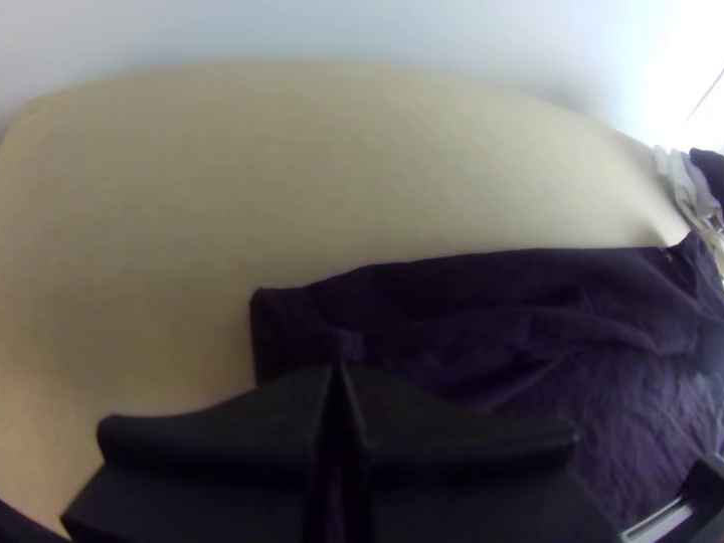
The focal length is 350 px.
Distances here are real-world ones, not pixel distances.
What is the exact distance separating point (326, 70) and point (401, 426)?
0.352m

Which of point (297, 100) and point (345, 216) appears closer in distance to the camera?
point (345, 216)

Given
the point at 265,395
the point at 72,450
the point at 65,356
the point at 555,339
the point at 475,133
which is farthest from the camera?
the point at 475,133

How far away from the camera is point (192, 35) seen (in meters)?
0.325

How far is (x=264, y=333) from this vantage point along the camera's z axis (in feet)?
0.559

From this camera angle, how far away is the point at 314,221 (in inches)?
8.61

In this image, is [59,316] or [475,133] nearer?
[59,316]

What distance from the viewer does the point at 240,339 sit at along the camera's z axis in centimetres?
17.3

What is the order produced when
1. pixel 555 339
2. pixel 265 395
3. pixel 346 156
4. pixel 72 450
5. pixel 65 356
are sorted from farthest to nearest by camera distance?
1. pixel 346 156
2. pixel 555 339
3. pixel 65 356
4. pixel 72 450
5. pixel 265 395

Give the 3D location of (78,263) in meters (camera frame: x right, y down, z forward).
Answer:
(-0.176, -0.006, 0.164)

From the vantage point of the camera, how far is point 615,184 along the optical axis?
1.233 feet

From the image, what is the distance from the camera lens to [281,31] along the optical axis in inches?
14.29

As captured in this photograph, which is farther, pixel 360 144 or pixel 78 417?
pixel 360 144

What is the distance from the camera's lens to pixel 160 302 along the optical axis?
0.169 m

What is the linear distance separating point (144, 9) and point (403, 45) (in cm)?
35.8

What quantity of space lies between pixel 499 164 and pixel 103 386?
1.161 ft

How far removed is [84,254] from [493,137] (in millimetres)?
371

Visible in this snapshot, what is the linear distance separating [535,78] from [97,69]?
0.714 metres

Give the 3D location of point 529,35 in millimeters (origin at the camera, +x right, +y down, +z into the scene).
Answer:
(287, -390, 429)

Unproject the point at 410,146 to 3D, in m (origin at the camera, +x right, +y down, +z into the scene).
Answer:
(0.042, -0.106, 0.279)

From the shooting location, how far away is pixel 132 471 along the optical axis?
0.035 m

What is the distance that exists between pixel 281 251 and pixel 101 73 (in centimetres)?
40.6

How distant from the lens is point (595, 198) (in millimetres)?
336
